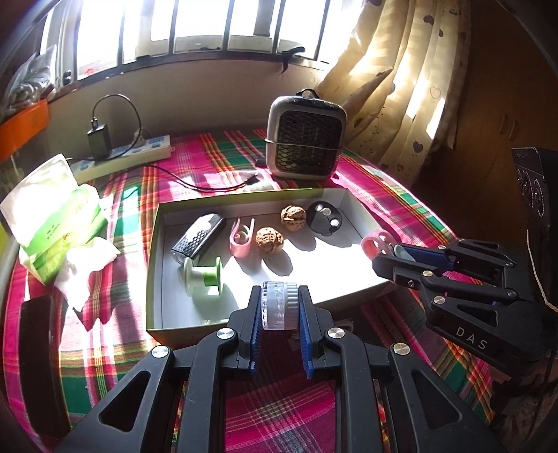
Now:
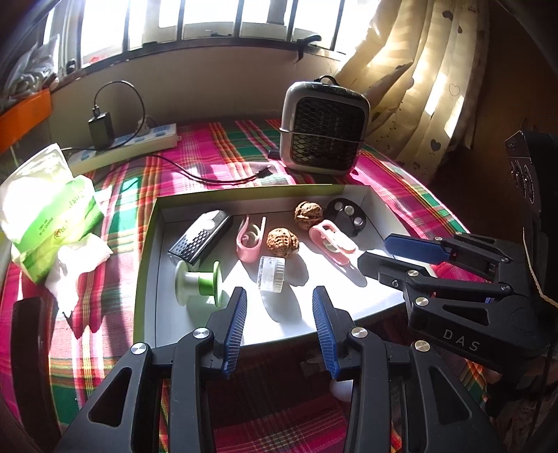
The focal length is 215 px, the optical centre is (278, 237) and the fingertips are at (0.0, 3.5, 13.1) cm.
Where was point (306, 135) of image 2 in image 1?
[289, 145]
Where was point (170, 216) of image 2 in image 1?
[170, 220]
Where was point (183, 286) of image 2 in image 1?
[190, 280]
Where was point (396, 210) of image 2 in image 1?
[374, 209]
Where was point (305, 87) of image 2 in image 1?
[287, 102]
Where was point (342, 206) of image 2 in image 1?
[321, 208]
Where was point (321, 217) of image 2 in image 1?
[304, 219]
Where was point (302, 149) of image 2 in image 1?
[285, 158]
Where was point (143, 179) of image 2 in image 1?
[142, 188]
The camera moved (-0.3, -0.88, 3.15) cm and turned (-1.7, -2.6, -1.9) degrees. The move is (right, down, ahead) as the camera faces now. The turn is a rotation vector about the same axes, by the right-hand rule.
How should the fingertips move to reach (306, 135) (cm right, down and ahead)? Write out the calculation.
In image 1: (289, 145)
Lens distortion: small
Corrected for the turn = (289, 145) rotated by (1.7, 2.6, 1.9) degrees = (302, 138)
Parallax in x = 302 − 306 = -4 px, too small to triangulate
Estimated depth ≈ 25.7 cm
Right of the camera ≈ 3.6 cm
Down from the camera ≈ -13.3 cm
Offset = (right, down, depth) − fingertips = (3.6, -13.3, 25.7) − (0.0, 3.5, 13.1) = (3.6, -16.8, 12.6) cm
Would the fingertips close on that exact spot? no
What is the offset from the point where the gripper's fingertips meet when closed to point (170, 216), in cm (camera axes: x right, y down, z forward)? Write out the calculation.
In image 1: (170, 220)
Lens distortion: small
Corrected for the turn = (170, 220) rotated by (1.7, 2.6, 1.9) degrees = (182, 211)
Parallax in x = 182 − 170 = 12 px
Pixels from centre = 182 − 278 = -96 px
Depth = (focal length × move right − pixels from centre × move ahead) / parallax = (215 × (-0.3) − (-96) × 3.15) / 12 = (-64.5 − (-302.4)) / 12 = 237.9 / 12 = 19.8 cm
Right of the camera ≈ -11.0 cm
Down from the camera ≈ -2.1 cm
Offset = (right, down, depth) − fingertips = (-11.0, -2.1, 19.8) − (0.0, 3.5, 13.1) = (-11.0, -5.6, 6.7) cm
Would the fingertips close on that exact spot? no
